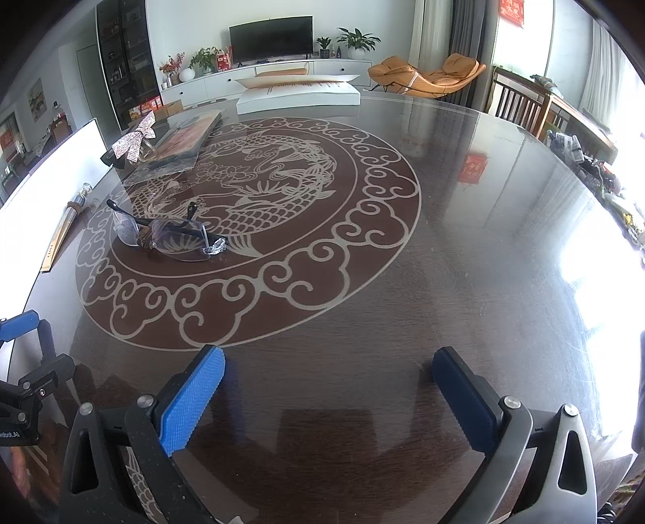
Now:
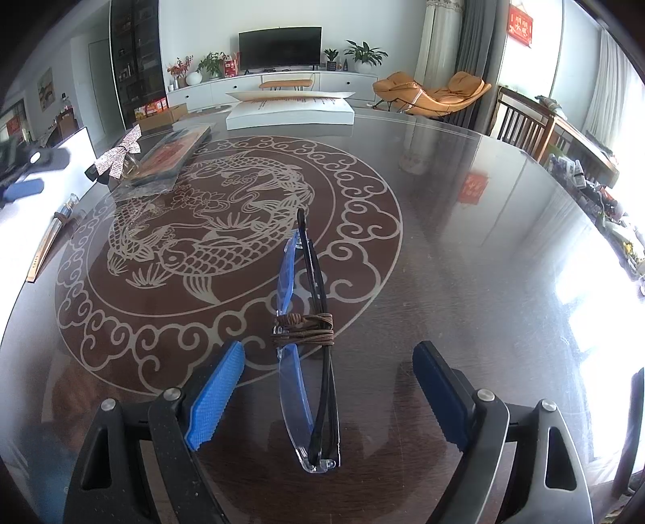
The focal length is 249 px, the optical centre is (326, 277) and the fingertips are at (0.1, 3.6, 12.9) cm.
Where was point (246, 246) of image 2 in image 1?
[281, 207]
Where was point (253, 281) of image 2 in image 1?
[293, 235]
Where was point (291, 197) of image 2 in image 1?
[315, 166]
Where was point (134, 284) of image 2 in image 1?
[166, 251]
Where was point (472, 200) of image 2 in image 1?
[473, 179]
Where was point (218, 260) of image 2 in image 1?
[255, 220]
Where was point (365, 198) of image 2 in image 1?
[383, 165]
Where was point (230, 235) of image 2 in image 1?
[263, 199]
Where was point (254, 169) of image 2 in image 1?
[274, 145]
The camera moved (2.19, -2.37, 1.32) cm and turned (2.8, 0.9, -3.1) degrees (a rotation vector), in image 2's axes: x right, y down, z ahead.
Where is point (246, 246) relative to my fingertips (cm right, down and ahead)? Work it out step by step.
Match in image 1: (281, 207)
Lens distortion: small
With the camera's turn undone = (281, 207) rotated by (-2.8, -0.9, 3.1) degrees = (281, 217)
Parallax in x = 281 − 246 = 35 px
Pixels from centre = 281 − 326 = -45 px
Depth = (focal length × move right − pixels from centre × move ahead) / parallax = (249 × 2.19 − (-45) × 1.32) / 35 = (545.31 − (-59.4)) / 35 = 604.71 / 35 = 17.3 cm
Right of the camera ≈ -5.8 cm
Down from the camera ≈ -2.2 cm
From the fingertips = (right, down, depth) − fingertips = (-5.8, -2.2, 17.3) − (0.1, 3.6, 12.9) = (-5.9, -5.8, 4.4) cm
Between the fingers? no
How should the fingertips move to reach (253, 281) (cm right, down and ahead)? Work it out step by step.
Match in image 1: (293, 235)
Lens distortion: small
With the camera's turn undone = (293, 235) rotated by (-2.8, -0.9, 3.1) degrees = (291, 246)
Parallax in x = 291 − 253 = 38 px
Pixels from centre = 291 − 326 = -35 px
Depth = (focal length × move right − pixels from centre × move ahead) / parallax = (249 × 2.19 − (-35) × 1.32) / 38 = (545.31 − (-46.2)) / 38 = 591.51 / 38 = 15.6 cm
Right of the camera = (x − centre x) × depth / focal length = (253 − 326) × 15.6 / 249 = -4.6 cm
Down from the camera = (y − centre y) × depth / focal length = (281 − 277) × 15.6 / 249 = 0.3 cm
From the fingertips = (right, down, depth) − fingertips = (-4.6, 0.3, 15.6) − (0.1, 3.6, 12.9) = (-4.7, -3.3, 2.7) cm
Between the fingers? no
